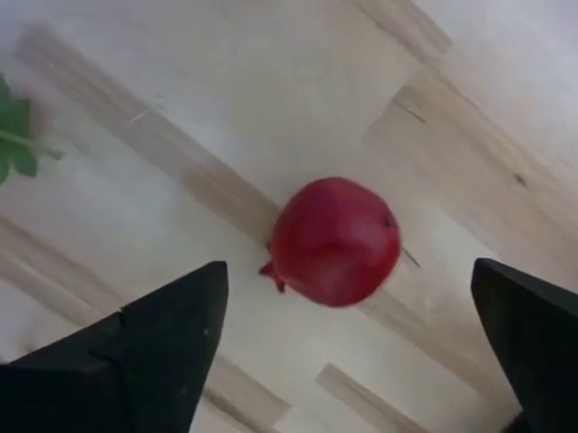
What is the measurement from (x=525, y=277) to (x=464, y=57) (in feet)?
0.361

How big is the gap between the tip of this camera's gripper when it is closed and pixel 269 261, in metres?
0.070

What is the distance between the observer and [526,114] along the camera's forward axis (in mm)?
161

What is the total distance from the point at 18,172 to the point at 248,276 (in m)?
0.101

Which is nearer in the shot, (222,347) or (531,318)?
(531,318)

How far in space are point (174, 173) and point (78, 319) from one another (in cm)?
7.8

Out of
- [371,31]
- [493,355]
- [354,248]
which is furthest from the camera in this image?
[493,355]

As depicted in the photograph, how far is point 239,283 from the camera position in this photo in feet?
0.578

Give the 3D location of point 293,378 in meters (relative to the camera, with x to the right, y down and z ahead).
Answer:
(0.002, 0.076, 0.184)

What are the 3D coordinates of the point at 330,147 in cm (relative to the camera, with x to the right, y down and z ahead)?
(1.8, -2.9, 16.5)

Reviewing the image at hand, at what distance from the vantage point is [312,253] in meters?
0.130

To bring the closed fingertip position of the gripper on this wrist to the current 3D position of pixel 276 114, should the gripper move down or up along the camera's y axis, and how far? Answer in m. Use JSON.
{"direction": "up", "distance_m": 0.060}

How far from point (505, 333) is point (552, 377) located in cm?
1.6

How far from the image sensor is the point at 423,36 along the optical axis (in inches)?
6.18

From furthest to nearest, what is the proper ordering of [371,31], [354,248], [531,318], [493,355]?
[493,355], [371,31], [354,248], [531,318]

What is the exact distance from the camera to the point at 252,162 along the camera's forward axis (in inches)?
6.58

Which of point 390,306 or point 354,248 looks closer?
point 354,248

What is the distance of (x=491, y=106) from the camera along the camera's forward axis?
0.529 feet

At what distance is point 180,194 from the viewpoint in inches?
6.69

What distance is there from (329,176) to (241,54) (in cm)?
6.1

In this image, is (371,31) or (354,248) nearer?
(354,248)

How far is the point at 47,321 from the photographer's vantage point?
181mm

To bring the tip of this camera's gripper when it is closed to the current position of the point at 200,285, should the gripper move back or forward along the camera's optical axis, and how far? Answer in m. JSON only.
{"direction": "back", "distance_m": 0.018}

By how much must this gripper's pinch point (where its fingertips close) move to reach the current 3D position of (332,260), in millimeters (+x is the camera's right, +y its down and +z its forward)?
(-5, -4, 20)

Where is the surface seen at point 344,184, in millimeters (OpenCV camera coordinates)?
(21, -12, 143)

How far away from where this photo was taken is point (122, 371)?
61 mm

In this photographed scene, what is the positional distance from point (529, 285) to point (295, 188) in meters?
0.104
